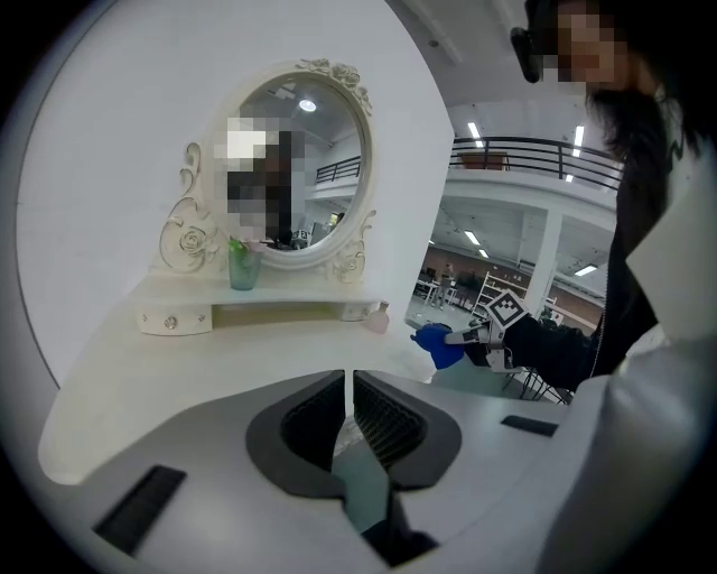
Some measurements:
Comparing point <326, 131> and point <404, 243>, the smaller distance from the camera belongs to point <326, 131>.
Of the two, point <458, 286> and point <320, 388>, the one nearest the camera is point <320, 388>.
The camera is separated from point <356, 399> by 9.6 centimetres.
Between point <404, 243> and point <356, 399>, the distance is 84.7 centimetres.
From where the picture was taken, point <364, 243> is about 65.0 centimetres away.
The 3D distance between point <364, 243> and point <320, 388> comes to 61.4 centimetres.
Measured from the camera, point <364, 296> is 61.2 centimetres away.
